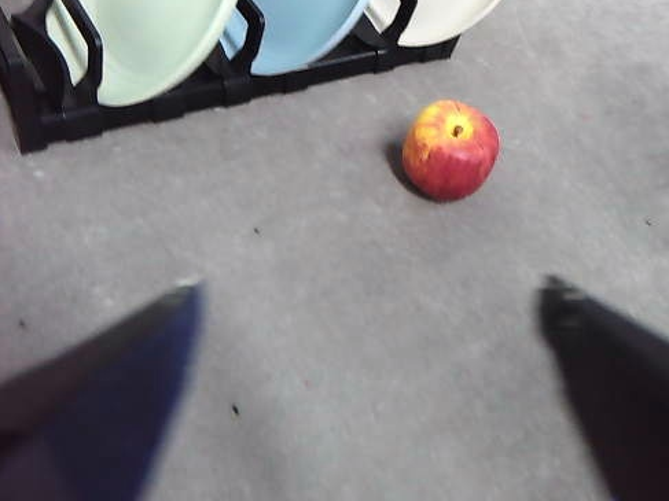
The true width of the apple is 68 mm.
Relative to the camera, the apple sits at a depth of 462 mm.
